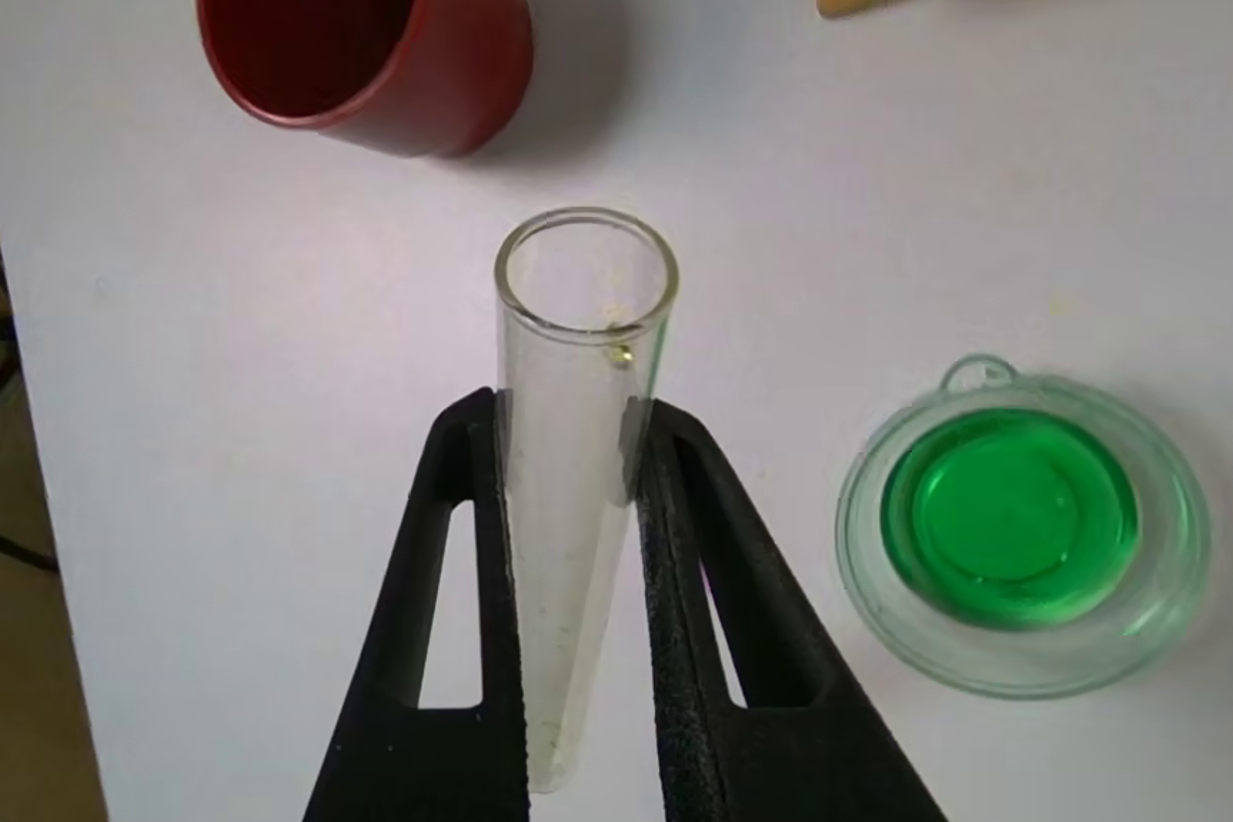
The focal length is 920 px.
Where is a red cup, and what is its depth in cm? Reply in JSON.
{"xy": [364, 40], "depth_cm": 34.4}
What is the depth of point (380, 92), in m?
0.258
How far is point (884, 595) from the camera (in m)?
0.301
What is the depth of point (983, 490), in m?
0.284
